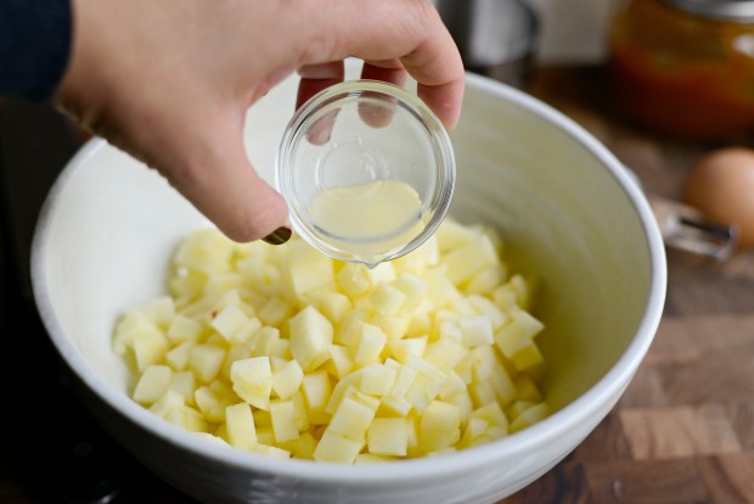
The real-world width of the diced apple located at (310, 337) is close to 0.016 m.
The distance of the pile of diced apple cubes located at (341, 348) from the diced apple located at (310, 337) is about 0.015 m.
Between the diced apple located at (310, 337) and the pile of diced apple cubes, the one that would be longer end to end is the pile of diced apple cubes.
